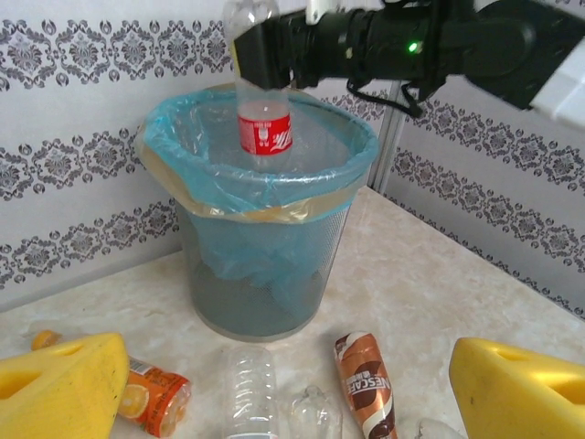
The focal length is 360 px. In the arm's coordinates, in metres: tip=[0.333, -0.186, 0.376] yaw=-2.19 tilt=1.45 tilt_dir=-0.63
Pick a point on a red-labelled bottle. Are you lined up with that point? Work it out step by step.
Red-labelled bottle: pixel (266, 131)
Going straight down, the gripper lands: below the image
Error right in the image ≈ -0.020 m
Error up in the image ≈ 0.341 m
Image right, in the arm's axes = (cos(yaw), sin(yaw)) = (cos(-2.19), sin(-2.19)) = (-0.580, -0.814)
Image up, in the arm's axes = (-sin(yaw), cos(yaw)) = (0.814, -0.580)
Move = error right × image right + error up × image up = -0.020 × (-0.580, -0.814) + 0.341 × (0.814, -0.580) = (0.289, -0.182) m
Target = tip + move = (0.333, -0.186) + (0.289, -0.182) = (0.622, -0.368) m
Distance to move = √(0.289² + (-0.182)²) = 0.342 m
Lined up (within 0.02 m)? 0.342 ≥ 0.02, so no
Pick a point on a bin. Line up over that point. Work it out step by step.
Bin: pixel (260, 275)
Going straight down, the gripper lands: below the image
Error right in the image ≈ -0.011 m
Error up in the image ≈ 0.271 m
Image right, in the arm's axes = (cos(yaw), sin(yaw)) = (cos(-2.19), sin(-2.19)) = (-0.580, -0.814)
Image up, in the arm's axes = (-sin(yaw), cos(yaw)) = (0.814, -0.580)
Move = error right × image right + error up × image up = -0.011 × (-0.580, -0.814) + 0.271 × (0.814, -0.580) = (0.227, -0.148) m
Target = tip + move = (0.333, -0.186) + (0.227, -0.148) = (0.560, -0.334) m
Distance to move = √(0.227² + (-0.148)²) = 0.271 m
Lined up already (within 0.02 m)? 0.271 ≥ 0.02, so no
